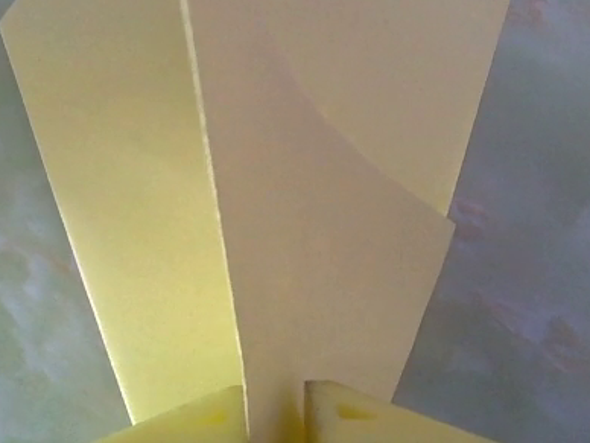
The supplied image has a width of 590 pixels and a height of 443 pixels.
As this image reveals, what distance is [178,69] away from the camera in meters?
0.117

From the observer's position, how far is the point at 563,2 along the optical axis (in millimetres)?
148

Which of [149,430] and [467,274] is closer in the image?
[149,430]

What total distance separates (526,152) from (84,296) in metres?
0.099

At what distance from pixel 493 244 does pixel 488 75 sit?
4.0 cm

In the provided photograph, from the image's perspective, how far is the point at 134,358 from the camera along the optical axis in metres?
0.105

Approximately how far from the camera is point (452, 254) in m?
0.125

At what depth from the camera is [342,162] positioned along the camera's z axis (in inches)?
4.77

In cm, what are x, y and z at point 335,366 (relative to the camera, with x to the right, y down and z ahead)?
(0.7, 2.6, 11.1)

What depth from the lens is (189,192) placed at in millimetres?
112

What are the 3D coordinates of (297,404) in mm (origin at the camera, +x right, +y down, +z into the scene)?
(0, 29, 95)

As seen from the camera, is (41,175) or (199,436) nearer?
(199,436)

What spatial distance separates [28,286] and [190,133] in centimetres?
4.1

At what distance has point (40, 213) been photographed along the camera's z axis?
10.8cm

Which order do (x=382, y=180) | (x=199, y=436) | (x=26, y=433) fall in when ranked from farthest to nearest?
(x=382, y=180) → (x=26, y=433) → (x=199, y=436)

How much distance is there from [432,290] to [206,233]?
0.047 m

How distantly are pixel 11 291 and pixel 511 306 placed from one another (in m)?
0.097

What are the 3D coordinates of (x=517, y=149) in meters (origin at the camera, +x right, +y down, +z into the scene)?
(0.050, -0.016, 0.135)

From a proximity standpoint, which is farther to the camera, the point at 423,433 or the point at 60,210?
the point at 60,210

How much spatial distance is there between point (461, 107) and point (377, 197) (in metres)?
0.031

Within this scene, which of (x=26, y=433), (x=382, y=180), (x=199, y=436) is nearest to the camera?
(x=199, y=436)

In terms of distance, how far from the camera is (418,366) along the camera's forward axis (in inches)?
4.63

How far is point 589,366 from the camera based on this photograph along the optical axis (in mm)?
126
